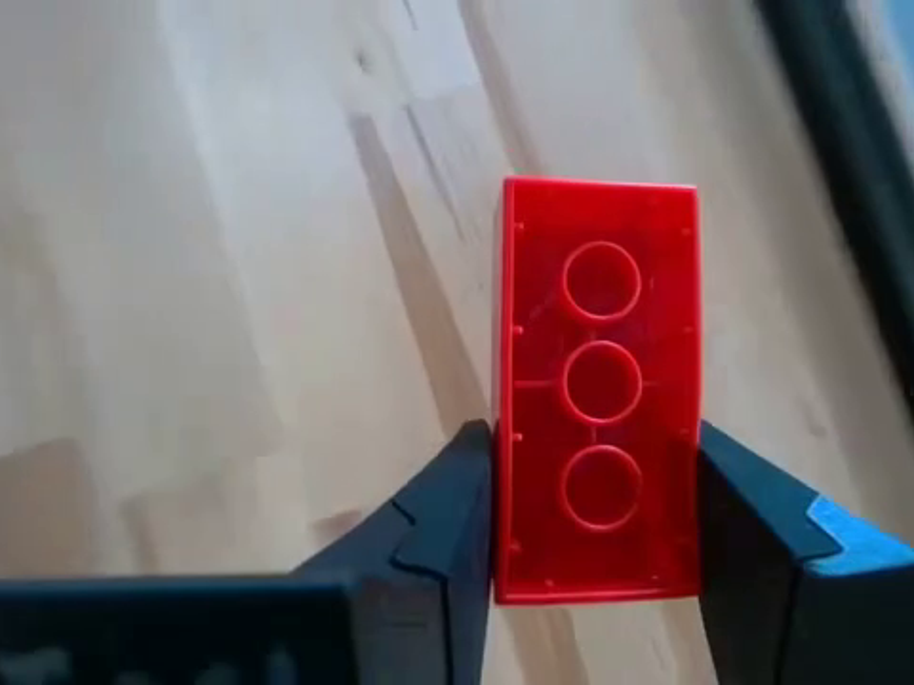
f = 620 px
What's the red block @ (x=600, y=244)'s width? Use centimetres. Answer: 2.9 centimetres
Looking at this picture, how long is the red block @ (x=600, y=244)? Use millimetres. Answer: 60 millimetres
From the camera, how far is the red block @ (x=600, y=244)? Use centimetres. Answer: 9.1 centimetres
